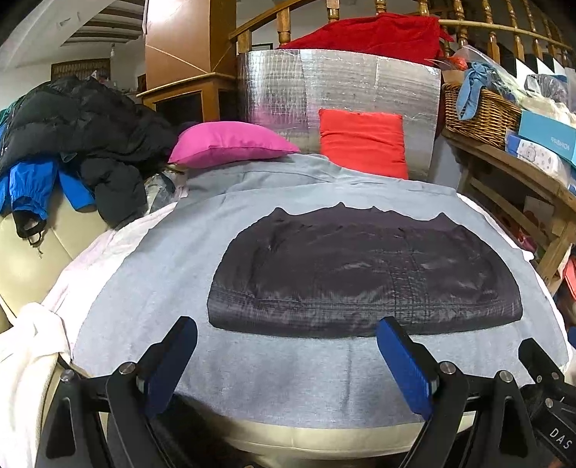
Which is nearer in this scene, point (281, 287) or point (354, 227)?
point (281, 287)

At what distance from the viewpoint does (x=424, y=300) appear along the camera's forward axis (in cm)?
26.4

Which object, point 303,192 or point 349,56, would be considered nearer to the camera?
point 303,192

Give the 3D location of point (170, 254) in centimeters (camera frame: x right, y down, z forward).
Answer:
(-24.8, 4.0, 45.5)

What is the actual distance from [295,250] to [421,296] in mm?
201

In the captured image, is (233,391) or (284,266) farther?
(284,266)

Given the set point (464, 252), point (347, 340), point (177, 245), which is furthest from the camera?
point (177, 245)

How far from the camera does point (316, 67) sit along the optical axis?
91.0 cm

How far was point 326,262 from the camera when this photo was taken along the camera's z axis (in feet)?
1.109

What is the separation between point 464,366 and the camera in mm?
209

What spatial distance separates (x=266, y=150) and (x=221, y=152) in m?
0.142

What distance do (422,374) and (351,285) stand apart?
0.770 feet

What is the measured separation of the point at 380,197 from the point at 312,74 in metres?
0.725

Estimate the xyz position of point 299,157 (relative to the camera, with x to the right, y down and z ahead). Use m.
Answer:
(0.040, -0.272, 0.813)

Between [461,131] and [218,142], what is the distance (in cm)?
92.1

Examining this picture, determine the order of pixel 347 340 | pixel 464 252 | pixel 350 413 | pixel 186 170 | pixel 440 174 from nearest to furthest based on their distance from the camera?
pixel 350 413 → pixel 347 340 → pixel 464 252 → pixel 186 170 → pixel 440 174

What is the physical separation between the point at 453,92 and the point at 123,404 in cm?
117.8

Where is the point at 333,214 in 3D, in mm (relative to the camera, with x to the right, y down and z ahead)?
(96, -43, 492)

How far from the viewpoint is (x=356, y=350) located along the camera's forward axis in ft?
0.872

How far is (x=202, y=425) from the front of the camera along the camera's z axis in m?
0.212

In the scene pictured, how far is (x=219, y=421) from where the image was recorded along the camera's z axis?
210 mm

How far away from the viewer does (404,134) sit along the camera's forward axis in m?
0.988

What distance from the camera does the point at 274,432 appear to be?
19.9 cm
